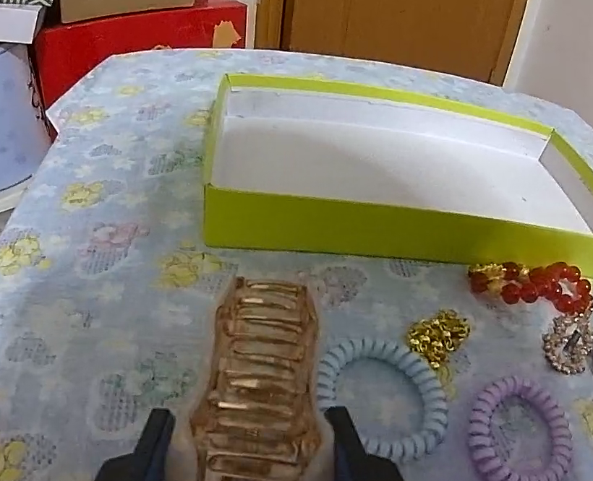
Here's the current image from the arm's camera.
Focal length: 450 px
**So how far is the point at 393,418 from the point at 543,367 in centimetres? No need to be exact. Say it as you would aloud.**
nine centimetres

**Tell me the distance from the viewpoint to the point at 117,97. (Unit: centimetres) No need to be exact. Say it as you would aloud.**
thirty-four centimetres

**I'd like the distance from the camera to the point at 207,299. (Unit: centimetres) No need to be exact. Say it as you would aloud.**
nineteen centimetres

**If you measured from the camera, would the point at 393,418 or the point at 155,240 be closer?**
the point at 393,418

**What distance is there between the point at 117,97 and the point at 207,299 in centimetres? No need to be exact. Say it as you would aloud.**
twenty-four centimetres

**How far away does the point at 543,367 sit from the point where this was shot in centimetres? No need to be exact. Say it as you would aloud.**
eighteen centimetres

